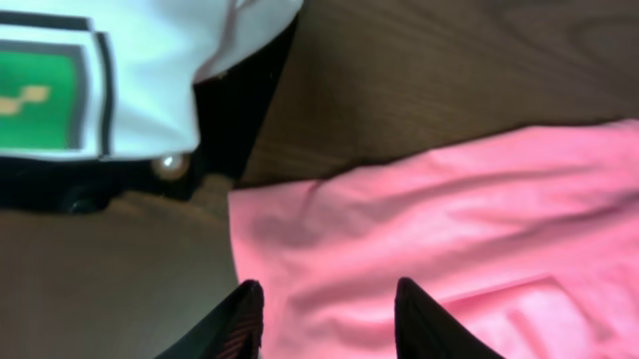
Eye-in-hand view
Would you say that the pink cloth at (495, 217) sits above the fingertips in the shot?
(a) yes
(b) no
(a)
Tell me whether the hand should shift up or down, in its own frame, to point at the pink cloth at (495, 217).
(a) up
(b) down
(b)
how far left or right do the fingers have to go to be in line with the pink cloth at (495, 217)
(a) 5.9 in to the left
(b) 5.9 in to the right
(b)
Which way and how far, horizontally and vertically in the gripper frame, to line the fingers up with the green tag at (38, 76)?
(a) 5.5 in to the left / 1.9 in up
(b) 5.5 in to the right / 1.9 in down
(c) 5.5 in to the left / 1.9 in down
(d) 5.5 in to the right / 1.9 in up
(a)
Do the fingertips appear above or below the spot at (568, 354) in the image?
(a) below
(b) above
(b)
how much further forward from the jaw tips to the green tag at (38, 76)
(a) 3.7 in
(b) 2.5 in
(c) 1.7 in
(a)
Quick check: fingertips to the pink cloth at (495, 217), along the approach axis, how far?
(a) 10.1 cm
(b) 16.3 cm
(b)
